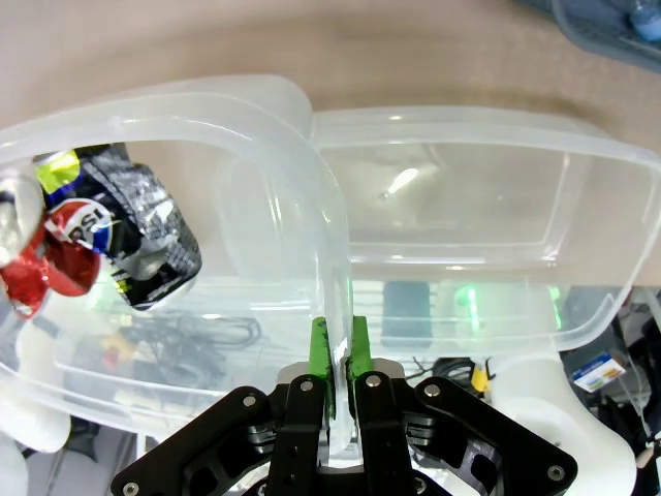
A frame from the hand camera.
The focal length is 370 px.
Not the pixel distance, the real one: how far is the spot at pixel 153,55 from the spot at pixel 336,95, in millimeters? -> 162
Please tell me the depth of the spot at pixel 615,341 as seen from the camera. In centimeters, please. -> 125.4
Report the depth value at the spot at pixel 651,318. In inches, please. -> 62.6
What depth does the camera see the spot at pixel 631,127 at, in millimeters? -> 247
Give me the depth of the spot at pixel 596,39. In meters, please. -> 0.204
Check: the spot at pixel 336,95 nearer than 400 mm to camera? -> Yes.
